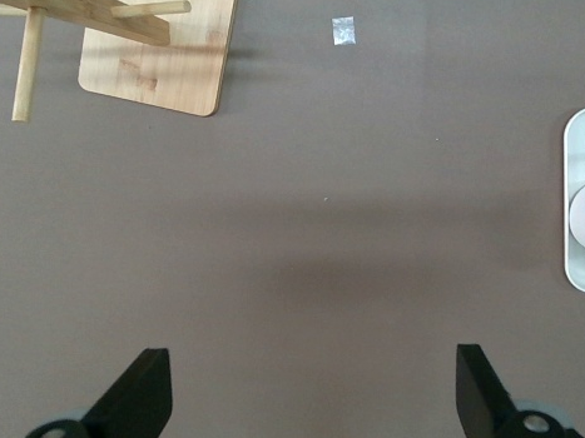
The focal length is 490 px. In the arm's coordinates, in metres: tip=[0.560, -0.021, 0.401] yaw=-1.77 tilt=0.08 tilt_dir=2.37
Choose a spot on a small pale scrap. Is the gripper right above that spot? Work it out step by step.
Small pale scrap: pixel (343, 30)
Going straight down, the gripper lands at: (353, 175)
Gap right in the image ~ -0.007 m
Gap up in the image ~ 0.162 m
Image right, in the arm's axes = (cos(yaw), sin(yaw)) = (cos(-1.77), sin(-1.77)) = (-0.198, -0.980)
Image up, in the arm's axes = (-sin(yaw), cos(yaw)) = (0.980, -0.198)
Move = gap right * image right + gap up * image up = -0.007 * (-0.198, -0.980) + 0.162 * (0.980, -0.198) = (0.160, -0.025) m
Target = tip + move = (0.560, -0.021) + (0.160, -0.025) = (0.720, -0.046) m
Distance to move = sqrt(0.160**2 + (-0.025)**2) = 0.162 m
Lined up (within 0.02 m)? 0.162 >= 0.02, so no
